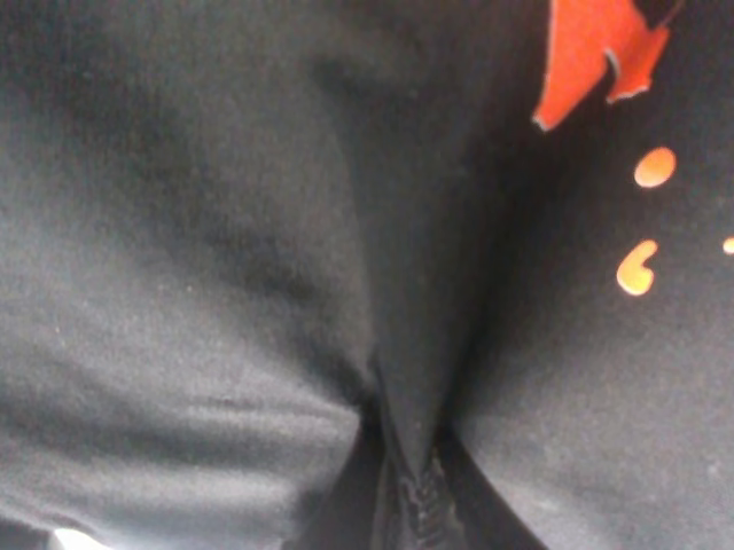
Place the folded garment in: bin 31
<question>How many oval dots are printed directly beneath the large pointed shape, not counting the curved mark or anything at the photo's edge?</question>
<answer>There is one oval dot.</answer>
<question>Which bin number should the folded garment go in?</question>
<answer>The folded garment should go in bin 31.</answer>
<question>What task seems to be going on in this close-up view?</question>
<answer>Handling or gripping cloth</answer>
<question>What distance separates the black fabric at column 231, row 288 from the camera? [inches]</question>
<answer>Roughly 4.3 in</answer>
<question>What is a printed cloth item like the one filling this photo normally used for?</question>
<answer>It is most likely used as clothing to wear.</answer>
